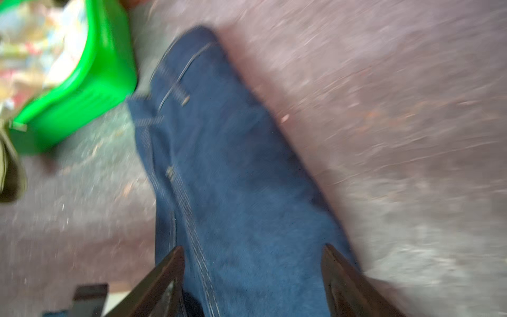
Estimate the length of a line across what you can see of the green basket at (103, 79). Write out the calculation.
Physical size: about 29.6 cm
Edge pixels: (48, 149), (126, 15)
Apparent size = sqrt((126 - 48)^2 + (149 - 15)^2) = 155 px
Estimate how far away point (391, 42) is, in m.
0.206
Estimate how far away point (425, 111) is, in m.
0.186
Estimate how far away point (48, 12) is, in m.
0.317
